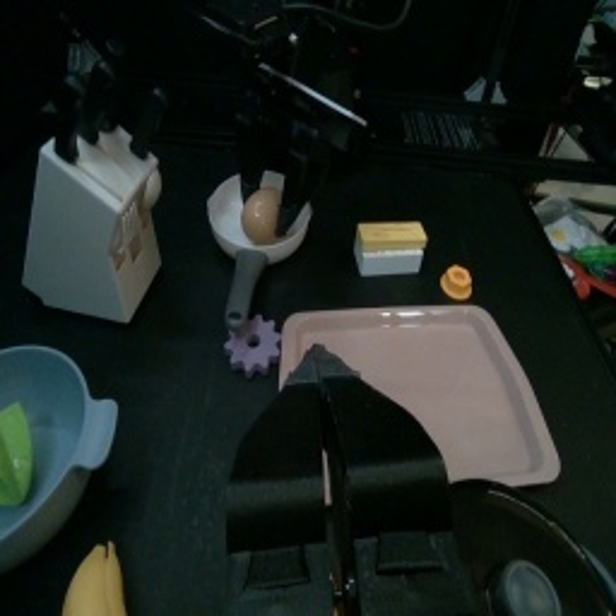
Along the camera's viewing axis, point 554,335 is 381 millimeters out.
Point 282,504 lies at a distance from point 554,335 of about 402 millimeters.
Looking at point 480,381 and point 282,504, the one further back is point 480,381.
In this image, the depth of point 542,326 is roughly 389 millimeters.
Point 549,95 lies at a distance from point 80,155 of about 727 millimeters.
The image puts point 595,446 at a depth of 314 millimeters.
